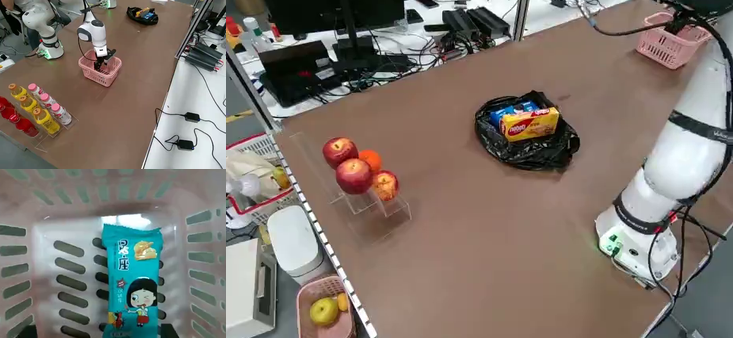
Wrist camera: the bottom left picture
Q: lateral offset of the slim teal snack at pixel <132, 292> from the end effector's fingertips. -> right 26 millimeters
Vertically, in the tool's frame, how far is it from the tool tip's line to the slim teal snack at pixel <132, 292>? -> up 15 millimeters
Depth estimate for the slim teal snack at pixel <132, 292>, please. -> about 187 millimeters
